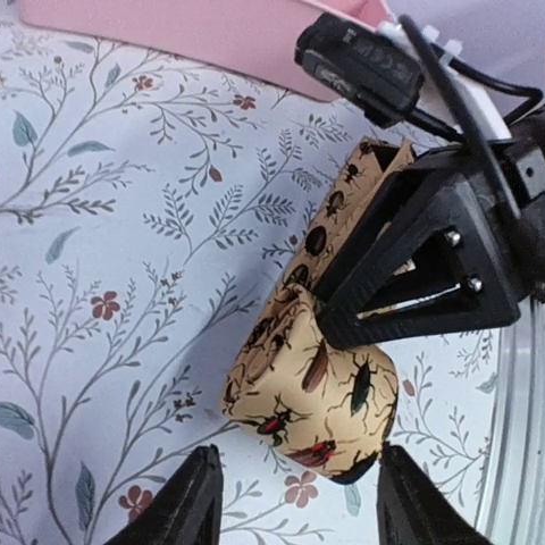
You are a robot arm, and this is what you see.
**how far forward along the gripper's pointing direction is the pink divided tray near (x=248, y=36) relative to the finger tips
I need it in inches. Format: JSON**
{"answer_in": 9.1}

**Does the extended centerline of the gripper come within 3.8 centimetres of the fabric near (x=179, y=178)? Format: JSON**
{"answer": false}

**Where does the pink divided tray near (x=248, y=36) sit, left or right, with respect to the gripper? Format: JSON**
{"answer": "left"}

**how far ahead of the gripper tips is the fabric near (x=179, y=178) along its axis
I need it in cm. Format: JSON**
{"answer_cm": 14.9}

